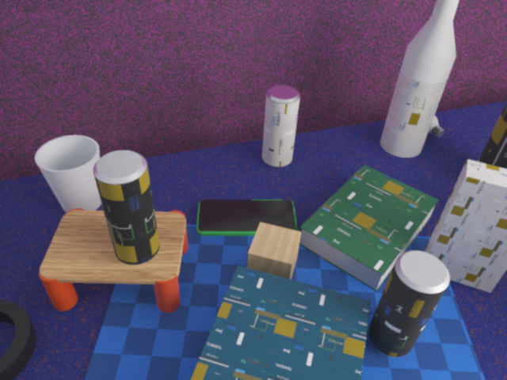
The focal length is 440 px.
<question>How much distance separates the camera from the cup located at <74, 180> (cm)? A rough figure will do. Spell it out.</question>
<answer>Sixty centimetres.</answer>
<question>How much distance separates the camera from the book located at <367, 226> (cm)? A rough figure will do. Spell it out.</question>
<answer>Sixty-one centimetres.</answer>
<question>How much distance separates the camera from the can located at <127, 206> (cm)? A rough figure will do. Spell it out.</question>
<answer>Forty-four centimetres.</answer>
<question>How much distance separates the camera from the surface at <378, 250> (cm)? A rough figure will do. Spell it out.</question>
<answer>Fifty-eight centimetres.</answer>
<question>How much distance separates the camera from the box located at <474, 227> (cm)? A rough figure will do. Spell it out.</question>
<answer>Fifty-two centimetres.</answer>
